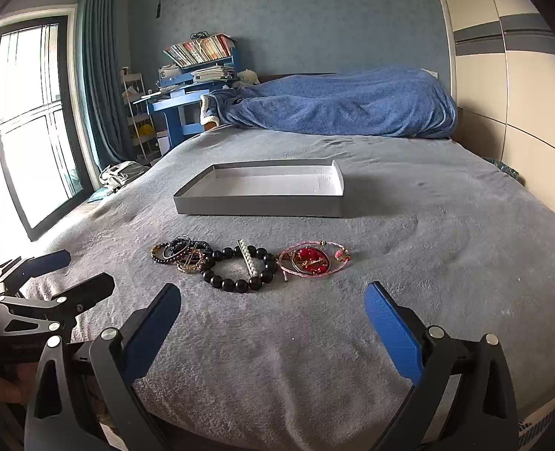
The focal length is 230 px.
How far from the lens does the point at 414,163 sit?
57.3 cm

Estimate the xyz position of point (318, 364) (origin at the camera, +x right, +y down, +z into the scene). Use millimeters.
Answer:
(33, 110, 155)

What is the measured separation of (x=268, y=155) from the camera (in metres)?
0.68

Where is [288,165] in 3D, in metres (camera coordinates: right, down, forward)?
(0.024, -0.134, 0.501)

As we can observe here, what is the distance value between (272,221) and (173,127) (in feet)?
6.57

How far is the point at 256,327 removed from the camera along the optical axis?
0.19 meters

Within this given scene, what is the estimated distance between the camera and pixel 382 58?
4.394 feet

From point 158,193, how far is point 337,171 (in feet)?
1.34

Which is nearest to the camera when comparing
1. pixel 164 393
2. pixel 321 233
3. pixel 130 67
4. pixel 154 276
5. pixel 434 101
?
pixel 164 393

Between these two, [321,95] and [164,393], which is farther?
[321,95]

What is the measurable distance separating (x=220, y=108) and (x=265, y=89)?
1.269ft

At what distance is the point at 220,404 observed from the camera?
129 mm

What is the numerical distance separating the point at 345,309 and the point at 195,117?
2.27 meters

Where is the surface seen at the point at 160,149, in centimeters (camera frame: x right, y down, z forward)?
(-115.8, -75.1, 195.9)

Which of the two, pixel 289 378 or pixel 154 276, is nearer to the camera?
pixel 289 378

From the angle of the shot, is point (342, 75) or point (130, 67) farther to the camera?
point (130, 67)

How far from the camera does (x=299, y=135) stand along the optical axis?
3.103 ft

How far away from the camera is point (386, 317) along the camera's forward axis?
3.44 inches

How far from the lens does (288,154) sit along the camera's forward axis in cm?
67.2

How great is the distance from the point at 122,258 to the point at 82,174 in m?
2.07

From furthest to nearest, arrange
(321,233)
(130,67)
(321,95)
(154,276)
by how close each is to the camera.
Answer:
(130,67)
(321,95)
(321,233)
(154,276)

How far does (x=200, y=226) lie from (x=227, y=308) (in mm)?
183

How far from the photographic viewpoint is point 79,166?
1.46 m
